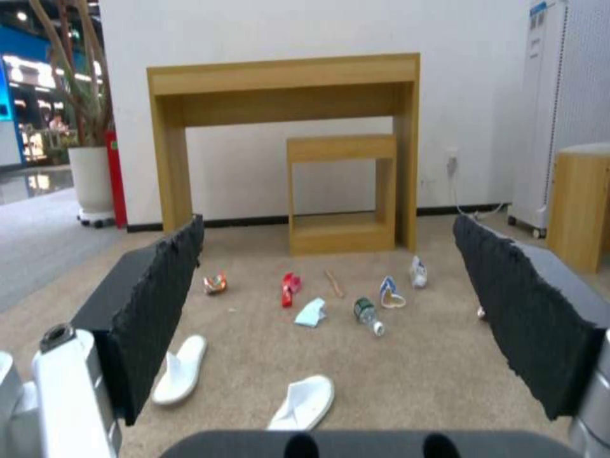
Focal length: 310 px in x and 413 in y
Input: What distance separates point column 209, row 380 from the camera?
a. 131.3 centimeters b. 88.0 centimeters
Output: b
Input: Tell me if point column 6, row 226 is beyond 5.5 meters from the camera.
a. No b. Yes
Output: a
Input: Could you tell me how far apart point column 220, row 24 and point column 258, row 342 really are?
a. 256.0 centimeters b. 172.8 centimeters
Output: b
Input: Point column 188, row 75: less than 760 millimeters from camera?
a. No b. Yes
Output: a
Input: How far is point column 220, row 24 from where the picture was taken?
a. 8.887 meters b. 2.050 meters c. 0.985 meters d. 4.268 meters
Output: b
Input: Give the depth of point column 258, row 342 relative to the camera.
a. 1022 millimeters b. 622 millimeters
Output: a
